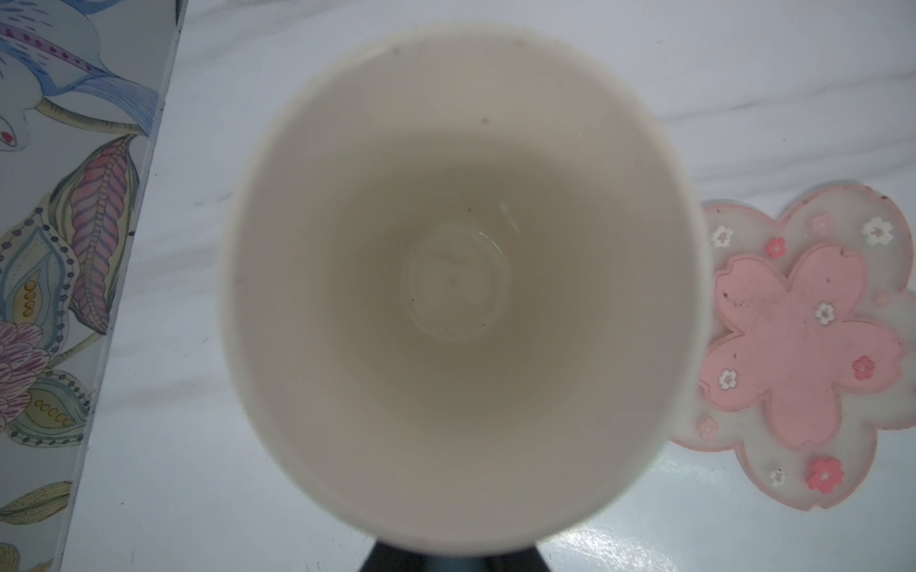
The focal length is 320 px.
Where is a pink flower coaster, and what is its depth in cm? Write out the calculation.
Pixel: (809, 366)
Edge pixels: (784, 503), (829, 188)
Size in pixels = √((829 − 784)² + (503 − 188)²) = 318 px
True size ≈ 15.4 cm
Depth = focal length × true size / size in pixels = 320 × 15.4 / 318 = 15.5 cm
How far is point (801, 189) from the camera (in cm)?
16.4
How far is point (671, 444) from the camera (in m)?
0.170
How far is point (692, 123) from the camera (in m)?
0.167
